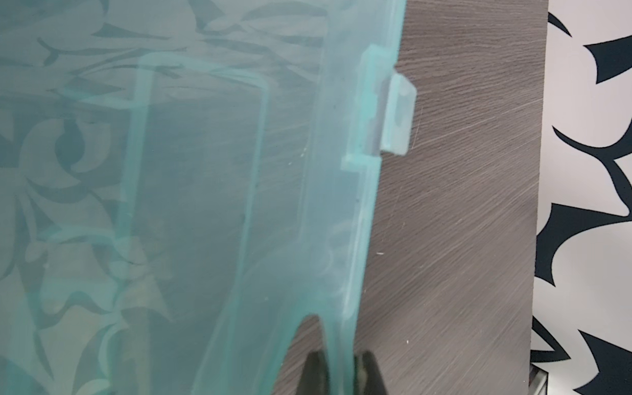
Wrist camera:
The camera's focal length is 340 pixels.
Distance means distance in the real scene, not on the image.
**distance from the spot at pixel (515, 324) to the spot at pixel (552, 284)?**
0.117 m

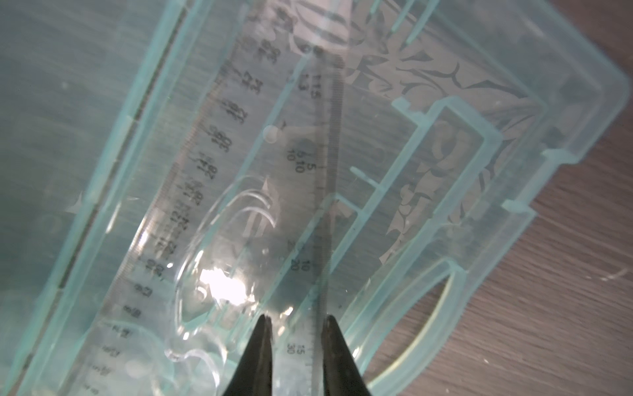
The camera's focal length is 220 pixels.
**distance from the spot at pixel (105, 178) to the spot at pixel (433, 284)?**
0.152 m

